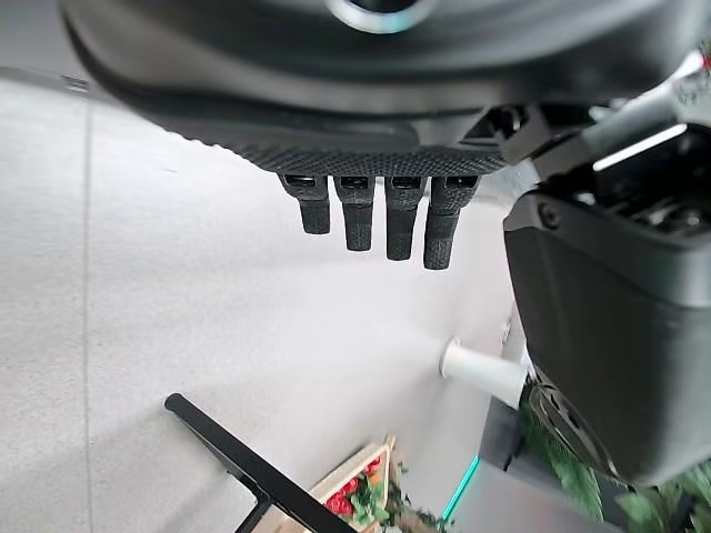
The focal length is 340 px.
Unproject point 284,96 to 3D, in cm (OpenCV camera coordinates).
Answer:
(-1.3, -2.7, 5.0)

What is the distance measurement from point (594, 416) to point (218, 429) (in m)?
0.645

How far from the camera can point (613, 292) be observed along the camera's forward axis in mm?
58

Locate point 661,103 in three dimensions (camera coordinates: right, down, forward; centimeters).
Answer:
(4.1, -2.5, 4.8)

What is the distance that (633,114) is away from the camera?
4.9 cm

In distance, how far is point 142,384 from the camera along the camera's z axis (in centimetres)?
59.1

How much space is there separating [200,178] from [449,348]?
1.697 m

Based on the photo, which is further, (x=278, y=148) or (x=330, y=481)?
(x=330, y=481)

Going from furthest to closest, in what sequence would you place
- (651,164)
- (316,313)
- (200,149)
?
(316,313), (200,149), (651,164)

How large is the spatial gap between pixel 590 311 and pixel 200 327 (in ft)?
2.355

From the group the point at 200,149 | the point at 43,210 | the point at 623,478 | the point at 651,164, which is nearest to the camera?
the point at 651,164

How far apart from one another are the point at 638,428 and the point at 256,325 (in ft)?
2.604

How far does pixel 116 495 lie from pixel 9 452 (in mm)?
200

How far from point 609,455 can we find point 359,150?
0.084m

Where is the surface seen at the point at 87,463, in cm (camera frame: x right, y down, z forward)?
(-45.7, 29.8, 53.8)

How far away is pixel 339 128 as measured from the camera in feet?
0.181

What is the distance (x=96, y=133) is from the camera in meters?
0.472

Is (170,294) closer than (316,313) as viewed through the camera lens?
Yes

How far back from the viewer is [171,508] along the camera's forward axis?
0.684 m

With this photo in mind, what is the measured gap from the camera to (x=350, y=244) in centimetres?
17.6

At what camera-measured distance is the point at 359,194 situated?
13.4 cm

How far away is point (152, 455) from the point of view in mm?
629

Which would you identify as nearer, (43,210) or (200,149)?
(43,210)
